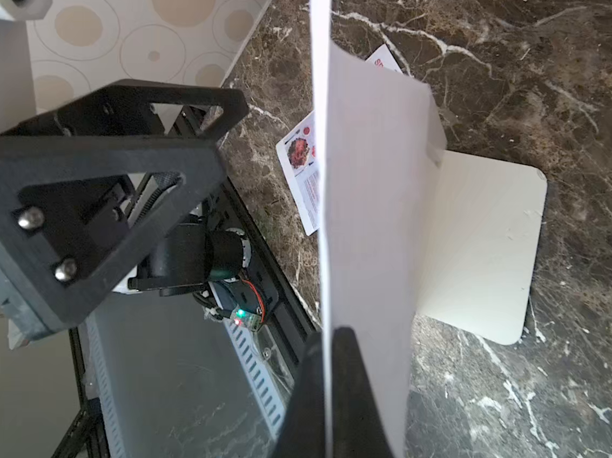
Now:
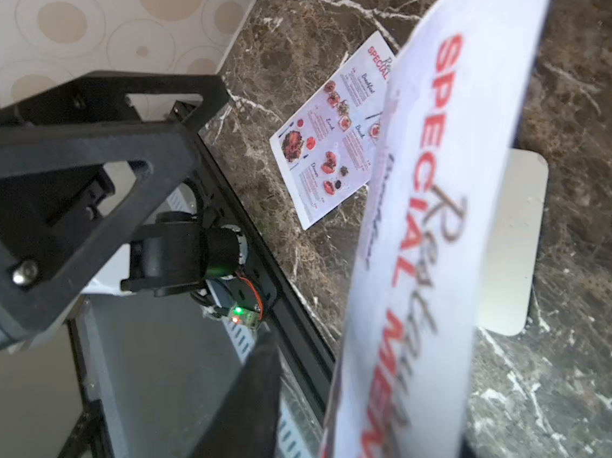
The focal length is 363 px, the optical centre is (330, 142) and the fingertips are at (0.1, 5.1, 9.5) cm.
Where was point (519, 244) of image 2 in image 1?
[517, 256]
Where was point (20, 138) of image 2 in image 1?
[70, 148]
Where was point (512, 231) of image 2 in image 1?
[511, 243]
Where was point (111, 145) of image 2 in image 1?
[149, 157]
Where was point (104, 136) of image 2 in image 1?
[144, 148]
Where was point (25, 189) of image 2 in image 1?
[66, 192]
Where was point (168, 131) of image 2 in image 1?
[201, 147]
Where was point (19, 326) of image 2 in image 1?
[57, 319]
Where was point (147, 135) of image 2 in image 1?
[182, 149]
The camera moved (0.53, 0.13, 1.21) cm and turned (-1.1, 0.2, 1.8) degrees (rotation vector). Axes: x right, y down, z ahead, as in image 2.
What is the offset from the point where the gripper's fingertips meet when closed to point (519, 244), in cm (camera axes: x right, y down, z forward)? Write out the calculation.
Same point in image 1: (517, 256)
Lens distortion: small
Without the rotation = (517, 256) rotated by (1.1, -0.2, -1.8) degrees = (518, 242)
Shift in y = 242 - 244 = -2 px, too small to triangulate
Depth ≈ 30.8 cm
Right of the camera ≈ 16.1 cm
Down from the camera ≈ 8.1 cm
From the fingertips = (right, down, depth) - fingertips = (16.1, 8.1, 30.8) - (0.1, 5.1, 9.5) = (16.0, 3.0, 21.3) cm
Would closing now pinch that exact spot? no
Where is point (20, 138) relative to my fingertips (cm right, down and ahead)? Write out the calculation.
Same point in image 1: (70, 148)
Lens distortion: small
Without the rotation = (70, 148) rotated by (1.1, -0.2, -1.8) degrees = (68, 149)
Shift in x = 68 - 20 = 48 px
Pixels from centre = 68 - 330 = -262 px
Depth = (focal length · move right - pixels from centre · move ahead) / shift = (363 · 0.53 - (-262) · 1.21) / 48 = (192.39 - (-317.02)) / 48 = 509.41 / 48 = 10.6 cm
Right of the camera = (x - centre x) · depth / focal length = (20 - 330) · 10.6 / 363 = -9.1 cm
Down from the camera = (y - centre y) · depth / focal length = (138 - 142) · 10.6 / 363 = -0.1 cm
From the fingertips = (right, down, depth) - fingertips = (-9.1, -0.1, 10.6) - (0.1, 5.1, 9.5) = (-9.2, -5.2, 1.1) cm
Would closing now pinch that exact spot? no
